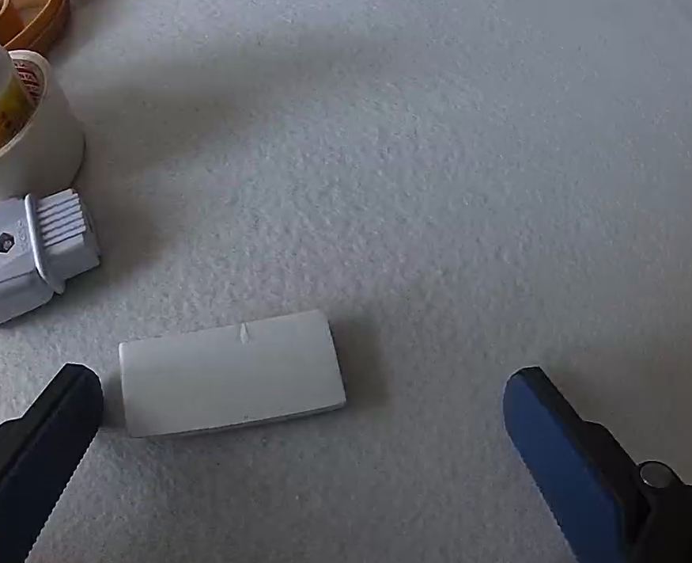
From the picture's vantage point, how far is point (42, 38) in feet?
0.48

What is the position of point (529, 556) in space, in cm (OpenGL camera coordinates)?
(4.7, -7.0, -10.3)

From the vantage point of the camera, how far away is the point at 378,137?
14.8 centimetres

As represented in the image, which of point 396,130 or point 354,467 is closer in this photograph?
point 354,467

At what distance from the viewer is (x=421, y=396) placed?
11.7cm

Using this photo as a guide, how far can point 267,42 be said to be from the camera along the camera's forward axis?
162 millimetres

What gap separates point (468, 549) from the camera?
103 millimetres

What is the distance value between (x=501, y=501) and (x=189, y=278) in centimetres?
9.8

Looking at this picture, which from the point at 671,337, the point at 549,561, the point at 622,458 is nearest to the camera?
the point at 622,458

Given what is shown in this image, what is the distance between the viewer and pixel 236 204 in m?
0.13

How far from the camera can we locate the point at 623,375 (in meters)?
0.12

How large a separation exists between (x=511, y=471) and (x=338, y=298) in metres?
0.06

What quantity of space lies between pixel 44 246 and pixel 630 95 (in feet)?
0.73

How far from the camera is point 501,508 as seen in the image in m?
0.11

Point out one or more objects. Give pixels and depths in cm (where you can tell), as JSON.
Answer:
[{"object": "brown tape ring", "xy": [20, 0]}, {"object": "flat white box", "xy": [228, 381], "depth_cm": 10.9}, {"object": "white plug", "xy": [20, 257], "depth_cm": 10.4}, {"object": "tape roll", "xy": [18, 161], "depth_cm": 10.6}]

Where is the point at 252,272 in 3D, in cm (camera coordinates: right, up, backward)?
(-2.4, 0.2, -12.6)

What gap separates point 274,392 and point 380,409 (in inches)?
1.02

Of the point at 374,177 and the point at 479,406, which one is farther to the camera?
the point at 374,177
